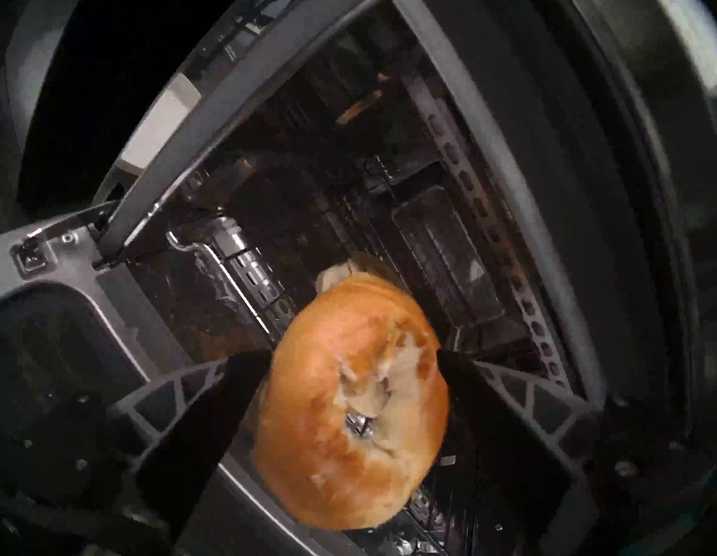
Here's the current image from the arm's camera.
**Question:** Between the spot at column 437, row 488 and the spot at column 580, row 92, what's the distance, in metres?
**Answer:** 0.335

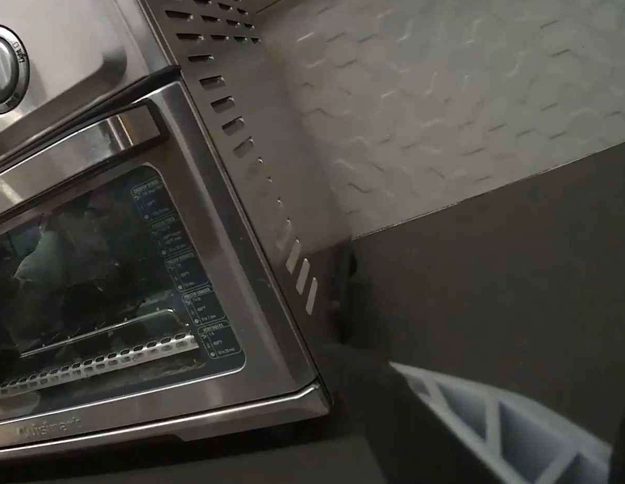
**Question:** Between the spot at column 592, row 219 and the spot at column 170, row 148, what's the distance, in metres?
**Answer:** 0.387

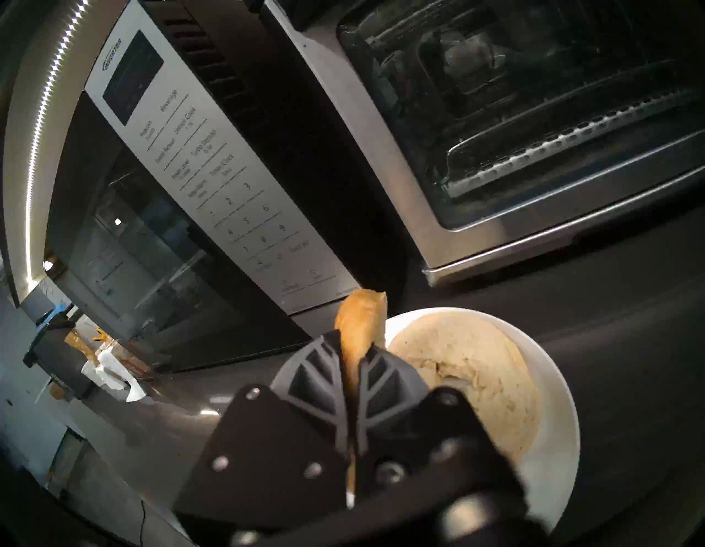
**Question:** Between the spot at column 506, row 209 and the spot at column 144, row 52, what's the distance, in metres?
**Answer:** 0.231

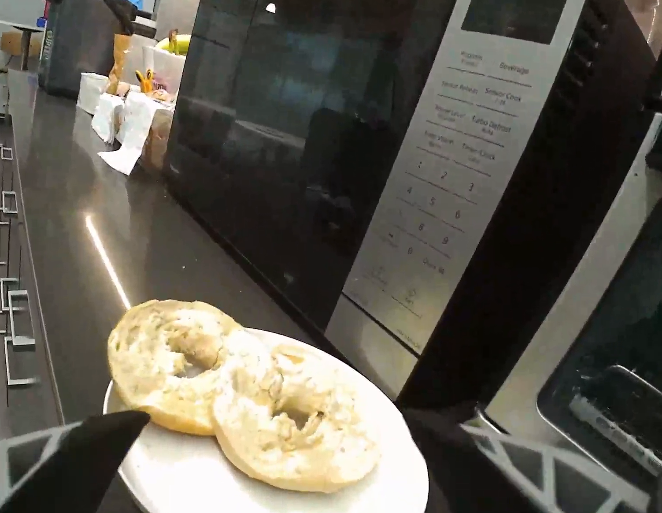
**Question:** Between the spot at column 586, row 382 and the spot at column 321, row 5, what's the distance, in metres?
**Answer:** 0.350

